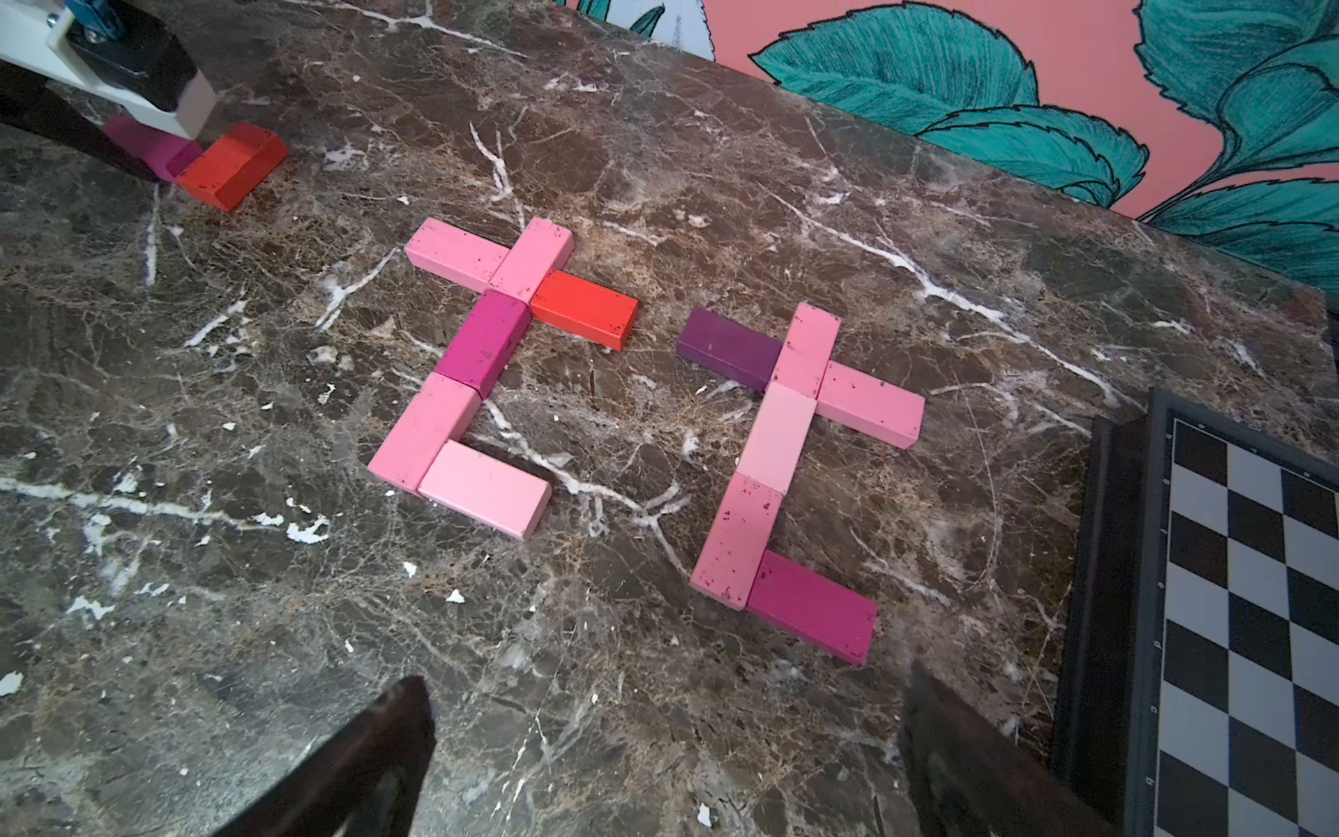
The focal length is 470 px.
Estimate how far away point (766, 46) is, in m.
0.42
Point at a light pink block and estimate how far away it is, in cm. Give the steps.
Location: (434, 420)
Opposite edges: (400, 416), (443, 444)
Span in the image = sqrt((443 - 400)**2 + (444 - 416)**2) = 51 px
True span ~ 2.8 cm
Depth = focal length * true span / span in the image = 470 * 2.8 / 51 = 25.8 cm
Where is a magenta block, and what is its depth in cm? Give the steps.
Location: (495, 326)
Opposite edges: (461, 382), (510, 296)
Span in the image = sqrt((510 - 461)**2 + (382 - 296)**2) = 99 px
True span ~ 5.8 cm
Depth = focal length * true span / span in the image = 470 * 5.8 / 99 = 27.5 cm
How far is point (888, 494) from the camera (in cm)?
27.2
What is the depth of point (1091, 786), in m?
0.21
